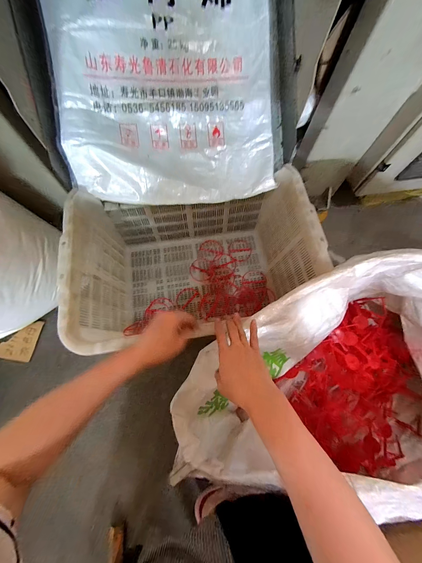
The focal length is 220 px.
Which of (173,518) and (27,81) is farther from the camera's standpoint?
(173,518)

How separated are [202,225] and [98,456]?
0.776 m

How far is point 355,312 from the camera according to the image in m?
0.712

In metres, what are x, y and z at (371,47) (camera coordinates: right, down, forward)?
(0.324, -0.473, 0.443)

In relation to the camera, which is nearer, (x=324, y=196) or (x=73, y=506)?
(x=73, y=506)

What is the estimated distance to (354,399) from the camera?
0.646m

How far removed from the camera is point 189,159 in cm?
62.2

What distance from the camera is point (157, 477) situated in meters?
0.609

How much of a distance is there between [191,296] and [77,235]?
38.2 centimetres

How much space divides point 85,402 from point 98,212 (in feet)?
1.813

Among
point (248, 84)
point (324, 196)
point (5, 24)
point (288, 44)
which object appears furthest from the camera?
point (324, 196)

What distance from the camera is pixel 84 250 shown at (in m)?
0.579

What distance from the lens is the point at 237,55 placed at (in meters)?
0.582

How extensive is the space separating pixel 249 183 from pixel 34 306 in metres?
0.689

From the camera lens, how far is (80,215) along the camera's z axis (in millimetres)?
586

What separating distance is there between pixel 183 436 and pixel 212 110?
78.8cm

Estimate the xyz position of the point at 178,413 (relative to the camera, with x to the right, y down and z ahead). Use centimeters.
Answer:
(-6.3, 25.2, 42.0)

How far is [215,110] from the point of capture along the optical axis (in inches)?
23.96

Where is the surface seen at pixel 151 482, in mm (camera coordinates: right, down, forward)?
(-165, 555, 605)

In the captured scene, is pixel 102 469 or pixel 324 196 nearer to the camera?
pixel 102 469

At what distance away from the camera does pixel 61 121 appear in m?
0.531

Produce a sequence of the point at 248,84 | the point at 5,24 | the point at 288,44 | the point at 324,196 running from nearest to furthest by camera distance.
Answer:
the point at 5,24 < the point at 288,44 < the point at 248,84 < the point at 324,196

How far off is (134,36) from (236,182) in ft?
1.389
